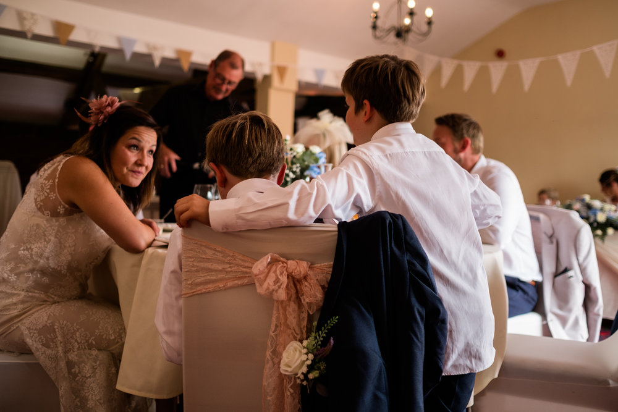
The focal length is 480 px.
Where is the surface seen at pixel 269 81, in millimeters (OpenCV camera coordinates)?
(-550, -1749, 6773)

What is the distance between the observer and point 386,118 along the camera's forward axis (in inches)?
54.0

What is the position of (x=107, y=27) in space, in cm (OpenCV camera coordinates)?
(-228, -203, 548)

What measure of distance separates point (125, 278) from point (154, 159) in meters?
0.57

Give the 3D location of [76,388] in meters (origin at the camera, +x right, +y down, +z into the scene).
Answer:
(-0.77, 0.60, 1.60)

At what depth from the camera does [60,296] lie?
1770 mm

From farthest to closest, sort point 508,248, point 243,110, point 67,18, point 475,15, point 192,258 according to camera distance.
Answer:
point 475,15
point 67,18
point 508,248
point 243,110
point 192,258

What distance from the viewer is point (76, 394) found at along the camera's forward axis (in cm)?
160

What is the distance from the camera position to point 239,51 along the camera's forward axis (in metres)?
6.49

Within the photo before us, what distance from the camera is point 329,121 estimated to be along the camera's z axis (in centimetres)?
266

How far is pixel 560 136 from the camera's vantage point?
6.80 metres

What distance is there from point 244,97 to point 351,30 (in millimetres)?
2301

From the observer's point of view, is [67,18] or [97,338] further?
[67,18]

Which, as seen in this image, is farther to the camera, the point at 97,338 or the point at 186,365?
the point at 97,338

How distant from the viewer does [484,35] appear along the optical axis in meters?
7.41

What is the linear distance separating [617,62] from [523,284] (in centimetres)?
537

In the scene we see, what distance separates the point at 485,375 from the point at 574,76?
21.1 ft

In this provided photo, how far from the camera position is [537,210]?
8.80 feet

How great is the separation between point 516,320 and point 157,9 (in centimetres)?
521

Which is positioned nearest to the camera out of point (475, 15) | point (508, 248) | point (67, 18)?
point (508, 248)

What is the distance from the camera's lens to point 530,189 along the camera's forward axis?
23.1 feet

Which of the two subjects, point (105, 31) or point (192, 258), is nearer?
point (192, 258)

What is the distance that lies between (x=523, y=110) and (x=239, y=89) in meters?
4.42
